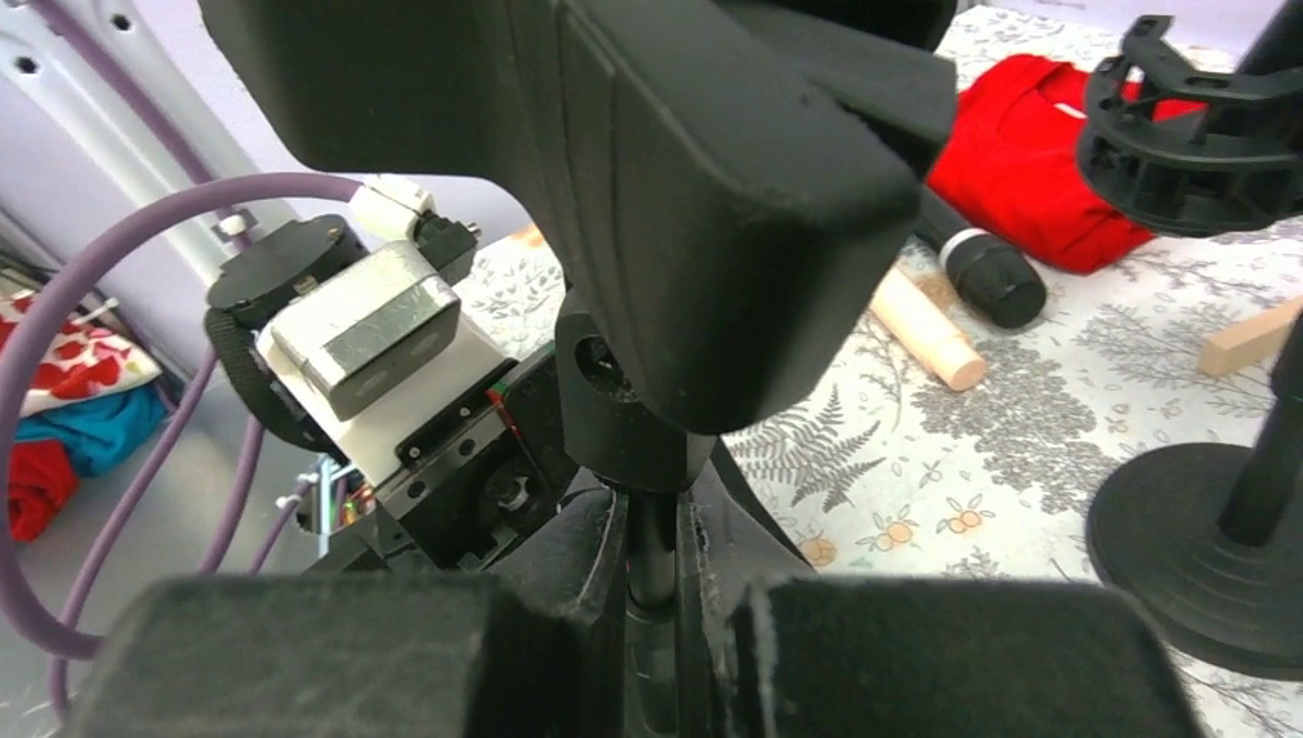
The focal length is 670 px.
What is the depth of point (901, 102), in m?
0.07
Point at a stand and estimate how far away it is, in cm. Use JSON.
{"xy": [1196, 511], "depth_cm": 29.5}
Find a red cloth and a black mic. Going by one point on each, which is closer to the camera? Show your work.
Red cloth: at (42, 480), depth ≈ 58.1 cm
Black mic: at (997, 283), depth ≈ 40.5 cm
Depths: 40.5 < 58.1
Answer: black mic
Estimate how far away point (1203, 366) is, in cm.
36.0
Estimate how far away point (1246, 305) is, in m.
0.38
